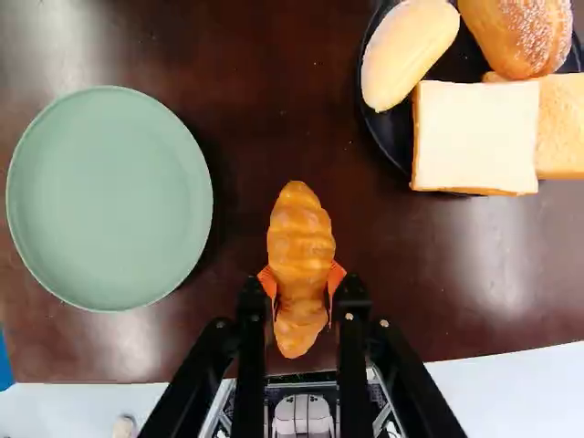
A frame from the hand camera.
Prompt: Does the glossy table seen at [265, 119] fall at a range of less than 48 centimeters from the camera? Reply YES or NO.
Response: YES.

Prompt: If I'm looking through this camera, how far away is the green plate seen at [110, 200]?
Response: Its depth is about 25.6 centimeters.

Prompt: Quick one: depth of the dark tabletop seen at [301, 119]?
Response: Around 24.9 centimeters.

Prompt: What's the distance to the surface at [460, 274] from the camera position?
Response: I'd estimate 25.5 centimeters.

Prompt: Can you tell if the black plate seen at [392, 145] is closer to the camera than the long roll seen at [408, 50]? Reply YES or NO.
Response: NO.

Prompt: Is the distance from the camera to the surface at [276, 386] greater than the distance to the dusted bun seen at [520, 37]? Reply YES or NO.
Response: YES.

